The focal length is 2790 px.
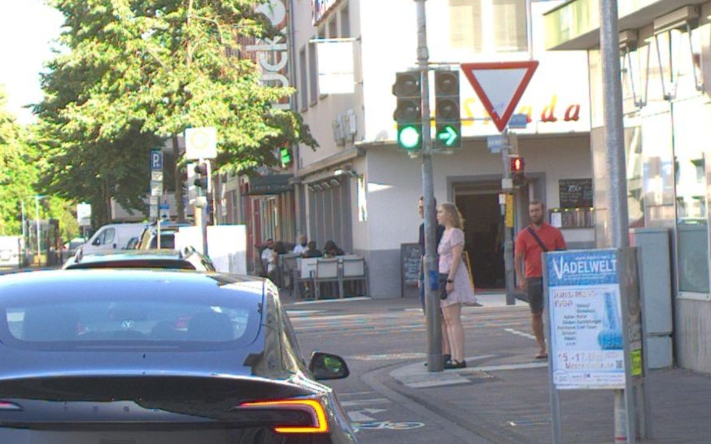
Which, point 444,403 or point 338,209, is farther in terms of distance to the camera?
point 338,209

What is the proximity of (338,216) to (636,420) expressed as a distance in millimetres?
53518

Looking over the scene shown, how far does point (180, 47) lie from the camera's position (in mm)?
61899

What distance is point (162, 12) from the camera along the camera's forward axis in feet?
204

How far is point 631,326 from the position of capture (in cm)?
1779

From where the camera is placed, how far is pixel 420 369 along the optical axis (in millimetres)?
31021

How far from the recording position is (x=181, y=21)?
204 feet

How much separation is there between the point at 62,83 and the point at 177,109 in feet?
49.4

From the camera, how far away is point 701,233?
2596 centimetres

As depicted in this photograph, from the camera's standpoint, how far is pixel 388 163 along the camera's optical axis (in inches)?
2309

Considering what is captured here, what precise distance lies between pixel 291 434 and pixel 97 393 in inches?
28.5

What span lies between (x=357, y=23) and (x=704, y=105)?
40.1 metres

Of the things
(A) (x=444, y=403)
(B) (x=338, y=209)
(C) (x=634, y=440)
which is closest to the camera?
(C) (x=634, y=440)

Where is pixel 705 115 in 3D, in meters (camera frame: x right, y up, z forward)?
(3.26, 0.98, 26.07)

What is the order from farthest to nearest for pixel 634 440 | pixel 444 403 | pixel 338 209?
pixel 338 209
pixel 444 403
pixel 634 440

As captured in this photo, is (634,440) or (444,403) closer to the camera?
(634,440)

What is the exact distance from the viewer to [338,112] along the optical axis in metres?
71.2

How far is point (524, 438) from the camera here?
1988 cm

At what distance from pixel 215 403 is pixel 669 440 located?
8.57 m

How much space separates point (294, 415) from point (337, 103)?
60534mm

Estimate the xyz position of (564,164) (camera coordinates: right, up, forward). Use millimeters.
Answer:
(4334, 1189, 58079)

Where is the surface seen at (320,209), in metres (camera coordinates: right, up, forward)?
(-0.96, 0.35, 77.73)
